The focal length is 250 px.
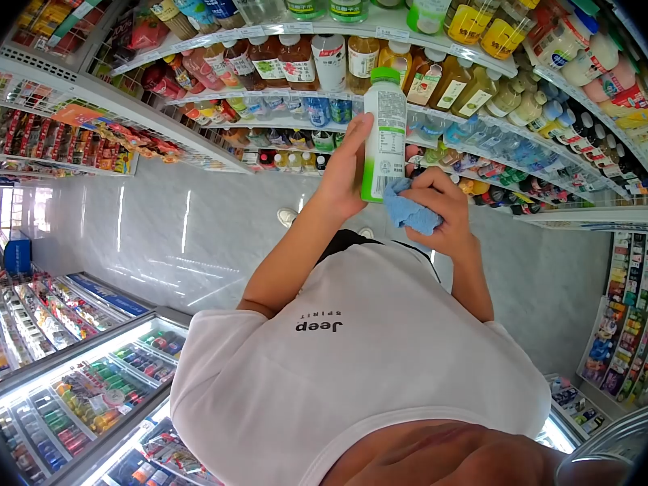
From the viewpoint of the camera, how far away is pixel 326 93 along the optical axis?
53.1 centimetres

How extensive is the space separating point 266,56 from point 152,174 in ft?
5.796

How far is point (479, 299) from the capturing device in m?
0.360

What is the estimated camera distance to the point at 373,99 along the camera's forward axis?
0.889 feet

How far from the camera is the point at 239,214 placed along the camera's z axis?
1567 millimetres

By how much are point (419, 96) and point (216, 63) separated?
480 millimetres

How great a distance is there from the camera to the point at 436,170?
0.863 ft

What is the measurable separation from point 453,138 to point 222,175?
1.392 meters

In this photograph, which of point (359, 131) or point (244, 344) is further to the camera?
point (359, 131)

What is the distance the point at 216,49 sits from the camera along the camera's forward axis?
1.315 feet

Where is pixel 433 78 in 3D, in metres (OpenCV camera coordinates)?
(0.219, -0.329, 0.380)

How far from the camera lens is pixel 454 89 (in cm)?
39.6

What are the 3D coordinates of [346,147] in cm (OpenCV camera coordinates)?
(2.8, -11.9, 29.4)

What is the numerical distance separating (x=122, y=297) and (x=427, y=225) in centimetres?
229.8

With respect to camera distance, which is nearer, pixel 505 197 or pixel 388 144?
pixel 388 144

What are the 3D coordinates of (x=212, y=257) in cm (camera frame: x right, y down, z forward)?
(-80.7, 10.5, 168.1)

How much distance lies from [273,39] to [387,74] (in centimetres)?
27.4

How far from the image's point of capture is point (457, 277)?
36.3 cm

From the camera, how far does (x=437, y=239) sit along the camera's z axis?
0.284 m

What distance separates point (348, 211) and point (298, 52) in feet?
1.196

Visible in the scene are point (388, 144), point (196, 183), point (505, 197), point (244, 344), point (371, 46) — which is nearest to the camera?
point (244, 344)

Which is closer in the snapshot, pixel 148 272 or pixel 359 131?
pixel 359 131

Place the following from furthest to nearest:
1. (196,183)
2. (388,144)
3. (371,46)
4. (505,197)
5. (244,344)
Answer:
(196,183) > (505,197) > (371,46) > (388,144) > (244,344)
